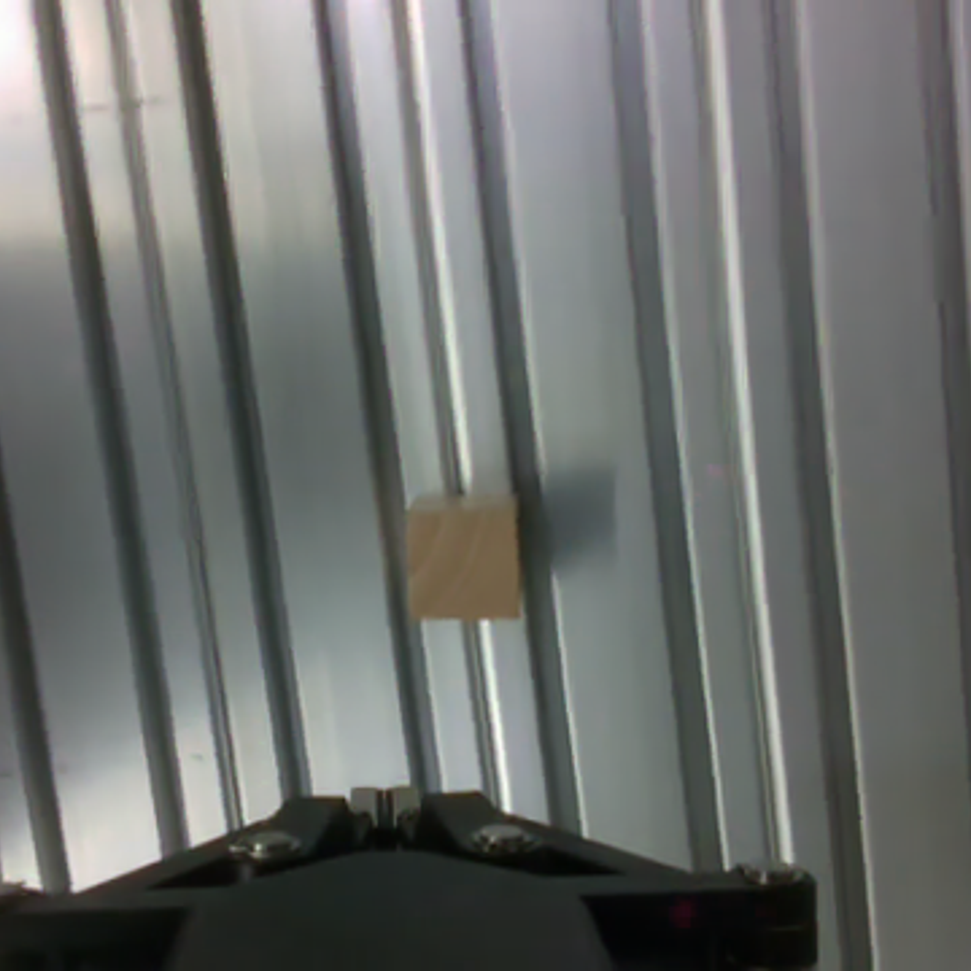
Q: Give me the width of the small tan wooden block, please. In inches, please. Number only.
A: 1.2
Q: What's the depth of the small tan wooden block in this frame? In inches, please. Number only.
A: 12.9
